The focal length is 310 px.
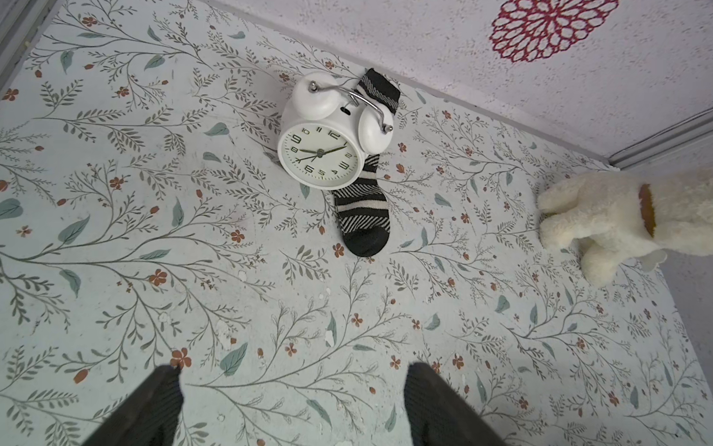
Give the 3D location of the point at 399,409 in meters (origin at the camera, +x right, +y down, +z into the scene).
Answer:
(0.042, 0.188, 0.366)

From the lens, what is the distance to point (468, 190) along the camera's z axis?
1.798 ft

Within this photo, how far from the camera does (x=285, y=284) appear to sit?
346mm

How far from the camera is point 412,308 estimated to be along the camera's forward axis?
0.417m

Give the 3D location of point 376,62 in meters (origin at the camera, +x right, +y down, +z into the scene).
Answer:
(0.033, -0.278, 0.576)

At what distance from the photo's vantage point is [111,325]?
0.827ft

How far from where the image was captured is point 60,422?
217 mm

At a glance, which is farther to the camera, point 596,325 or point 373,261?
point 596,325

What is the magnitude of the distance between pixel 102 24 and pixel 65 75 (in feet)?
0.290

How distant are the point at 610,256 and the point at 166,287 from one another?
0.655 m

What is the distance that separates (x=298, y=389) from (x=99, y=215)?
25.7cm

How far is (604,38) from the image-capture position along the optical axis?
0.580 meters

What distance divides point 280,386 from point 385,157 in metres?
0.323

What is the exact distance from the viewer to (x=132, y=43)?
0.343 m

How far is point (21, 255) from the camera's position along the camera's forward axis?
0.230 m

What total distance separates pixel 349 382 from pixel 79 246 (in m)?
0.299

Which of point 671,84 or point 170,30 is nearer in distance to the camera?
point 170,30

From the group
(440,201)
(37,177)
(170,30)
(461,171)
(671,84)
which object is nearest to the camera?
(37,177)

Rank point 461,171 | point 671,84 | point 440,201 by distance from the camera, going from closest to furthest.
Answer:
point 440,201 < point 461,171 < point 671,84

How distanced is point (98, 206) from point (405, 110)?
1.517 ft

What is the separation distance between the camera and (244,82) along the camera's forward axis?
0.404 m

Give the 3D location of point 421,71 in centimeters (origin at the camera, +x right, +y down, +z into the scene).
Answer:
(11.6, -26.9, 60.4)

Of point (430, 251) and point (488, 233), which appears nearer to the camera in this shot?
point (430, 251)
